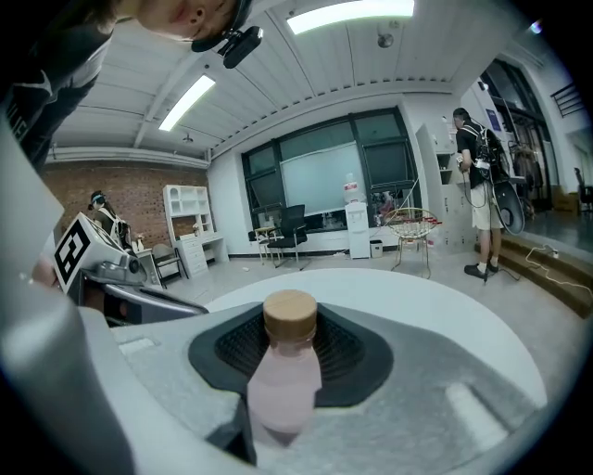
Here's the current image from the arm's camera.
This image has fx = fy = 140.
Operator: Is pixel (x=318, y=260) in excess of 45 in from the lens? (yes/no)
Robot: yes
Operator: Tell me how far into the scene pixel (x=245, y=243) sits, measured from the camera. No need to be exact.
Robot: 3.23 m
